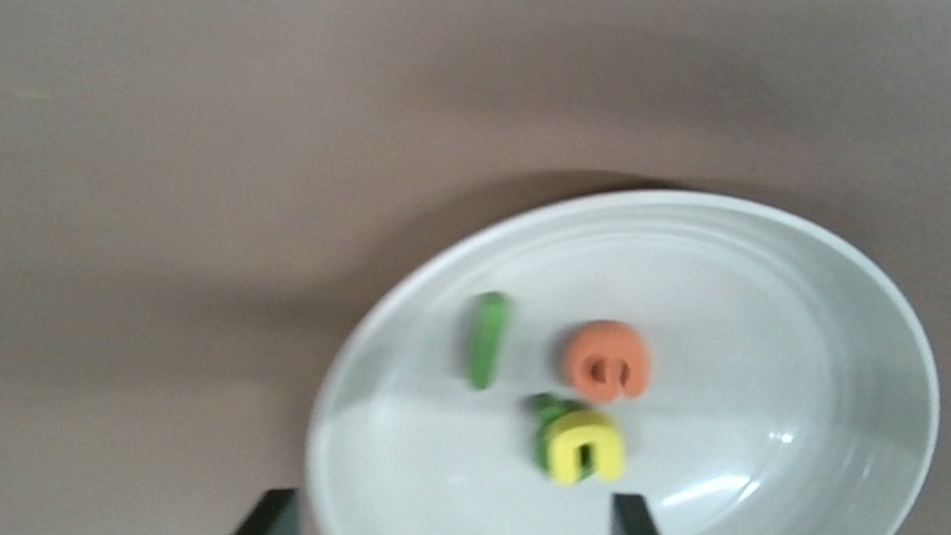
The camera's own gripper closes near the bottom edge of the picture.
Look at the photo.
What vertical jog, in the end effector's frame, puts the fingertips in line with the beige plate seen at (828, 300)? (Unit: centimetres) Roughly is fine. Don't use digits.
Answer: Up: four centimetres.
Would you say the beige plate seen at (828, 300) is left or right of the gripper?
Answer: Right.
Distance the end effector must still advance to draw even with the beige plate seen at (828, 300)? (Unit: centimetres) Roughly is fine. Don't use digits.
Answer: Six centimetres.
